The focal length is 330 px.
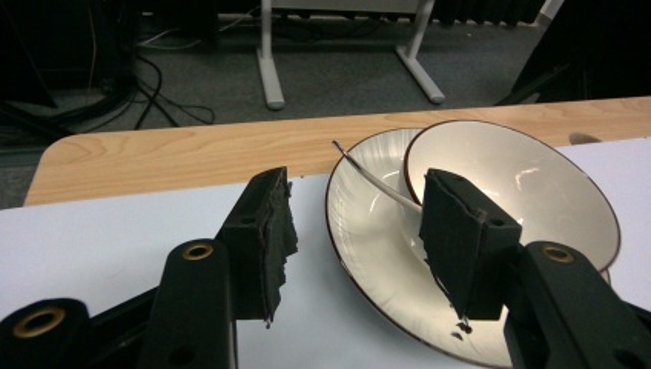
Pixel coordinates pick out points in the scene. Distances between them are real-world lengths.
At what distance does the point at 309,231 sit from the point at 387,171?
0.256ft

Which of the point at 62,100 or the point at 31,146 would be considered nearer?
the point at 31,146

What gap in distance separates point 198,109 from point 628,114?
4.101 ft

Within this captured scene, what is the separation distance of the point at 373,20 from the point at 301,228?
210.4 cm

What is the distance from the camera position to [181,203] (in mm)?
234

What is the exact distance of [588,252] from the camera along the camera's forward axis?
6.63 inches

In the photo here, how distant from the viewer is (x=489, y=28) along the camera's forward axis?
7.285 ft

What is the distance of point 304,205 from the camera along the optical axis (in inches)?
9.72

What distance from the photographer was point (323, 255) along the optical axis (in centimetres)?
22.1

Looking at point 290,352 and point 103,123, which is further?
point 103,123

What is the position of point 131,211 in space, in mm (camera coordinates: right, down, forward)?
(-132, 18, 225)

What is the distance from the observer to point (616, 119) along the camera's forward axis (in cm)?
43.2

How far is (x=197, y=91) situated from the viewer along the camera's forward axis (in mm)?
1366

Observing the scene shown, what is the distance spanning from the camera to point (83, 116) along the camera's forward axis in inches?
45.32

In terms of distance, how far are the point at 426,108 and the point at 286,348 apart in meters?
1.442

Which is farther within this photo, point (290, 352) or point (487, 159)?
point (487, 159)

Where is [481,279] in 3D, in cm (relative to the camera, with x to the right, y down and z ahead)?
(3.6, 2.2, 7.7)

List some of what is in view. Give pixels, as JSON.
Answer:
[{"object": "loose spoon", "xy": [376, 180]}]
